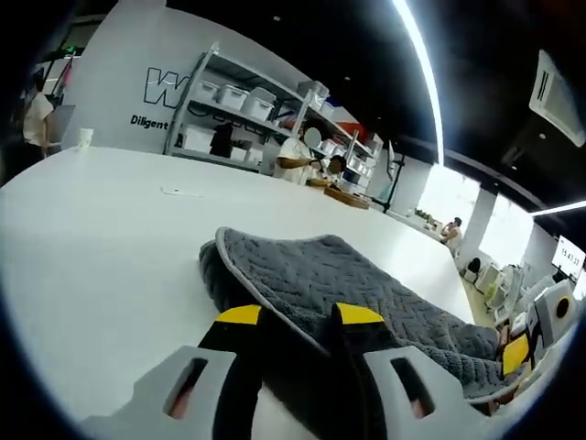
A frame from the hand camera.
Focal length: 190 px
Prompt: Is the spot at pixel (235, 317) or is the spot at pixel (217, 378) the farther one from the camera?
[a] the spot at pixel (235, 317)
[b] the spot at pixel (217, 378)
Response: a

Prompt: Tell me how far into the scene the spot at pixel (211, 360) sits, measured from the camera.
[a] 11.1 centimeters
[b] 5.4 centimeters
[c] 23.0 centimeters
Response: b

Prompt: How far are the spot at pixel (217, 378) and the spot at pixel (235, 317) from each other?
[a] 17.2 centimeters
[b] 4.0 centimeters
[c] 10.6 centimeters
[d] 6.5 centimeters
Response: b

